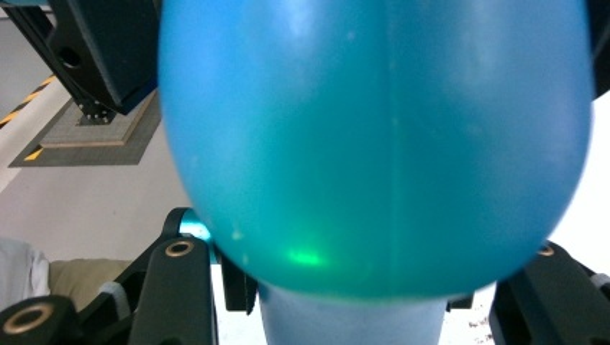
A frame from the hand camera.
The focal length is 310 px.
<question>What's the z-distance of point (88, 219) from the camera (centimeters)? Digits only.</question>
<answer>110.6</answer>
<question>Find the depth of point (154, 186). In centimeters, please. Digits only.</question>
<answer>119.1</answer>
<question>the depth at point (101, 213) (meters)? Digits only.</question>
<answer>1.118</answer>
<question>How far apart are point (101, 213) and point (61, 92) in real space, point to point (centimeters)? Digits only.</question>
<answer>99.5</answer>
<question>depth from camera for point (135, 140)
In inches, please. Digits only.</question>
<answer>54.3</answer>
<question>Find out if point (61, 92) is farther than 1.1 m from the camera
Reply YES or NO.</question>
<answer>YES</answer>
